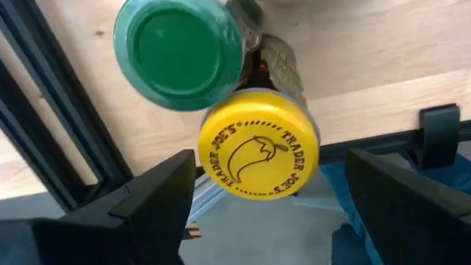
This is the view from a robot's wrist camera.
Input: If the box drawn around the yellow-lidded jar near (x=258, y=145) is expanded until it covers the green-lidded jar near (x=180, y=45) too, which vertical edge of the box stays where it was, the left or right one?
Output: right
Input: To stop the green-lidded jar near (x=180, y=45) from being pushed sideways into the yellow-lidded jar near (x=258, y=145), which side of the green-lidded jar near (x=180, y=45) should a stopper go on, left or right, as the camera sees it?
Output: right
